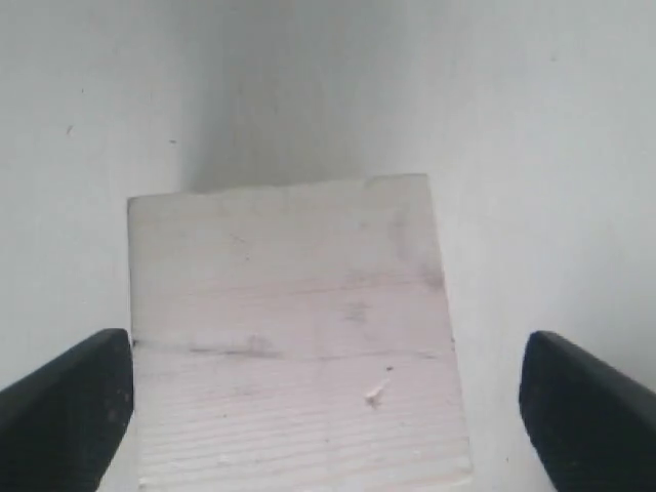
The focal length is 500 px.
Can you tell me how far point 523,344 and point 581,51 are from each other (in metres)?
0.14

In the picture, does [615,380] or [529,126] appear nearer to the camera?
[615,380]

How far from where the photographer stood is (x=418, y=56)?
0.759 ft

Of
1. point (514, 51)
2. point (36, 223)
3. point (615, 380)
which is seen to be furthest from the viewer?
point (514, 51)

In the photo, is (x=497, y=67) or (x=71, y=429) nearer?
(x=71, y=429)

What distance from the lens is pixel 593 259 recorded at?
0.734 ft

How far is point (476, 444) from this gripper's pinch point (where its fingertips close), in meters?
0.12

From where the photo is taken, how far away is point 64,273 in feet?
0.65

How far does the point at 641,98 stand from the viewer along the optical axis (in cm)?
24.2

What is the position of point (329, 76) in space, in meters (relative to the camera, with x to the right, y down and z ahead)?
(0.001, -0.067, 0.225)

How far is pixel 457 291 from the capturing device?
8.42 inches

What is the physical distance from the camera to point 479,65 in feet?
0.77

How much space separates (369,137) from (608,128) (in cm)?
11.3

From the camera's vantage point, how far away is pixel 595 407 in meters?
0.09

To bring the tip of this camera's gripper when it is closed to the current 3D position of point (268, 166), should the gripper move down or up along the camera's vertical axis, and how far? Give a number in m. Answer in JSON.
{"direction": "up", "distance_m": 0.058}

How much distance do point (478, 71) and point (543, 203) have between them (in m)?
0.07

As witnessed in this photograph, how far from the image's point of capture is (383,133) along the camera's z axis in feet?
0.73

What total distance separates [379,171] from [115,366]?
0.14 meters

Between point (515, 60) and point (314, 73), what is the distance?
94 millimetres

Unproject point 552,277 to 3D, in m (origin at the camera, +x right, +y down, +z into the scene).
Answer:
(0.098, 0.022, 0.220)

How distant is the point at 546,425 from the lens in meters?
0.11

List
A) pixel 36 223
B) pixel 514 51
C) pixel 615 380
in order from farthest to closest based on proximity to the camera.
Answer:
pixel 514 51, pixel 36 223, pixel 615 380

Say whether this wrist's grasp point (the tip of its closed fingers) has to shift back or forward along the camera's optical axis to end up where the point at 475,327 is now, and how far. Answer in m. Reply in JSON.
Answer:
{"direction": "forward", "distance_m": 0.092}

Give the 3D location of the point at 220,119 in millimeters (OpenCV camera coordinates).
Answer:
(-45, -46, 216)

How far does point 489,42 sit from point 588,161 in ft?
0.23

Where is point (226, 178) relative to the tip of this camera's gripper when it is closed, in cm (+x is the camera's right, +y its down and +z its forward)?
(-4.2, -5.2, 9.2)

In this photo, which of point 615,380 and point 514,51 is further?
point 514,51
